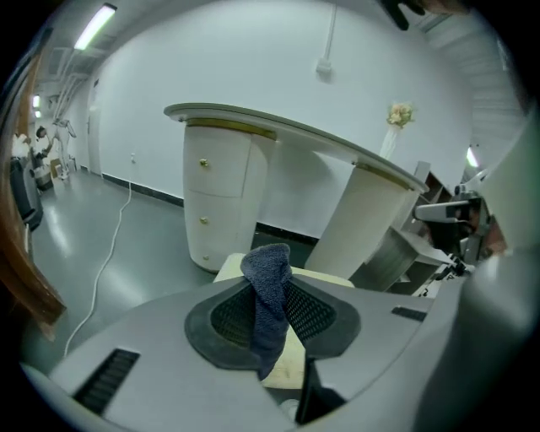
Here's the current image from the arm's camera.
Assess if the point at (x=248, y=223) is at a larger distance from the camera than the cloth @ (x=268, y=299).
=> yes
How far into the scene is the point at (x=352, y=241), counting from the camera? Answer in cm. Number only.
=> 51.7
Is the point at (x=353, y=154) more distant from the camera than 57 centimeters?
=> no
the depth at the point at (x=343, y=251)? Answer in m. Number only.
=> 0.553
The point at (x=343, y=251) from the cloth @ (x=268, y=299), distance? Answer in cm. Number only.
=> 59.8
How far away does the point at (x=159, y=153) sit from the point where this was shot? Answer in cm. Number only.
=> 88.5
